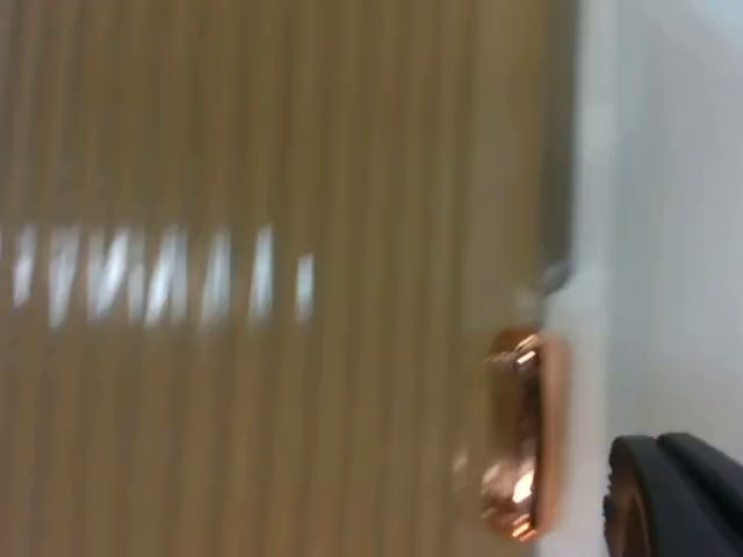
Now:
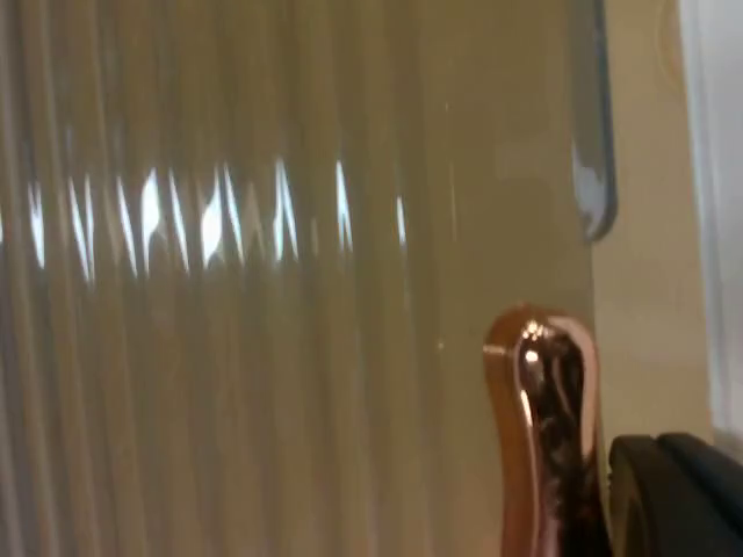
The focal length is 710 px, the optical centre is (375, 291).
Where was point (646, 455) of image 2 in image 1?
on the gripper
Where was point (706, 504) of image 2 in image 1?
on the gripper
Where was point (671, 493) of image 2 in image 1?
on the gripper
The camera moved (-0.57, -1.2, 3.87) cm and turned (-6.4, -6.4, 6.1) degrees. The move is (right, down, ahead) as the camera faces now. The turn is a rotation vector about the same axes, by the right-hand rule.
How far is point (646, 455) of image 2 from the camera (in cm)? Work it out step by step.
In image 1: it moves with the camera, so can't triangulate
Estimated depth ≈ 13.2 cm
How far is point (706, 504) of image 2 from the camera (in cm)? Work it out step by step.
In image 1: it moves with the camera, so can't triangulate
Estimated depth ≈ 11.5 cm
